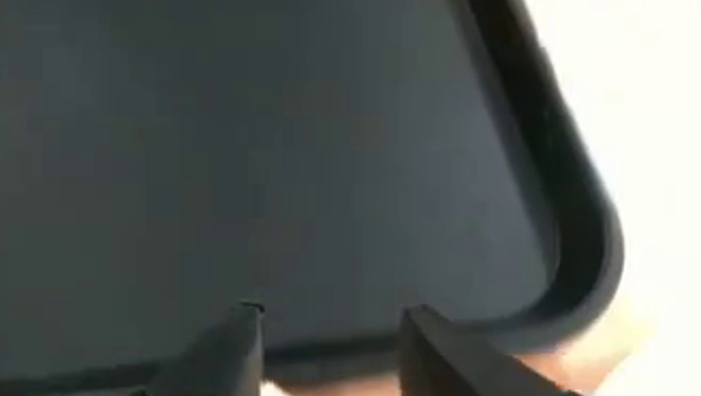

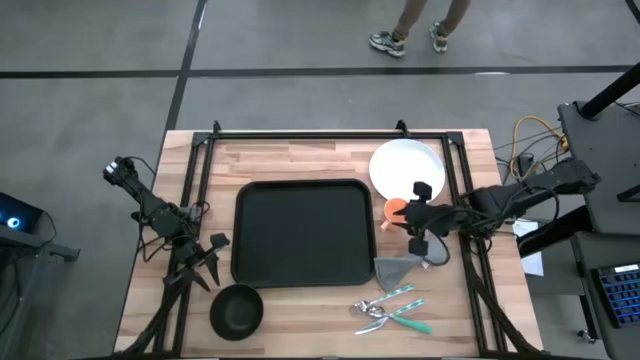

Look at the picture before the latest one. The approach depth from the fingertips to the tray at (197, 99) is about 24.4 centimeters.
